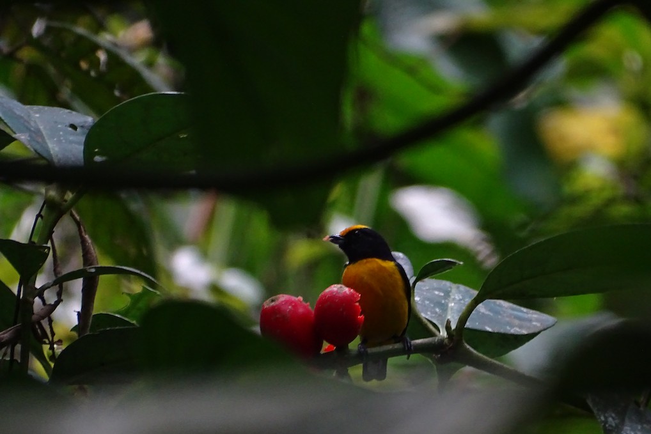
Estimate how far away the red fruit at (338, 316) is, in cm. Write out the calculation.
Endpoints: (339, 284), (339, 348)
Physical size: about 3.7 cm
Apparent size = 348 - 284 = 64 px
Focal length: about 10010 px
Distance = focal length * physical size / apparent size = 10010 * 3.7 / 64 = 578.7 cm
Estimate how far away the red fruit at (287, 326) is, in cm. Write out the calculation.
Endpoints: (259, 326), (315, 326)
Physical size: about 3.3 cm
Apparent size = 315 - 259 = 56 px
Distance = focal length * physical size / apparent size = 10010 * 3.3 / 56 = 589.9 cm
